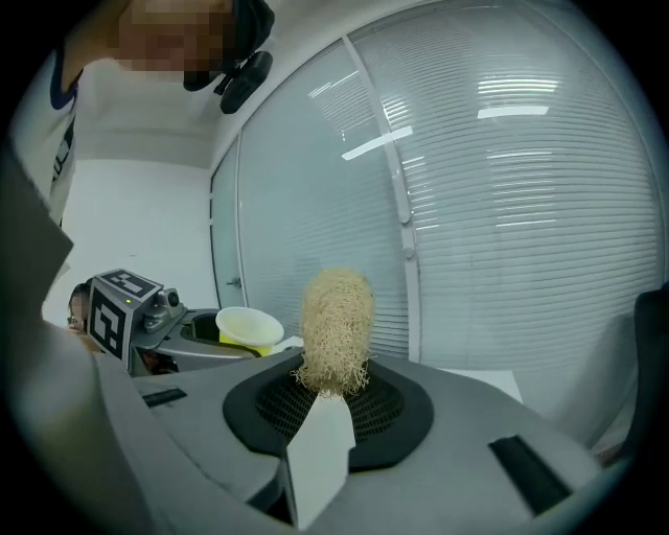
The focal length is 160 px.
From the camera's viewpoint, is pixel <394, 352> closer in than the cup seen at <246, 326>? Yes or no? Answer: no
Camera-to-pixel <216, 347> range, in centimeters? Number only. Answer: 11.2
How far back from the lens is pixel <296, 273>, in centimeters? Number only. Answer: 69.5
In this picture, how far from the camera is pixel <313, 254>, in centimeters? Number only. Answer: 62.8
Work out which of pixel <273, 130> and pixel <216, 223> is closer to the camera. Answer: pixel <273, 130>
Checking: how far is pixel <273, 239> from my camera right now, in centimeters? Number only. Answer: 77.4
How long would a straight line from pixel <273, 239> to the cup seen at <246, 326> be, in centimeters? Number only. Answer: 67.6
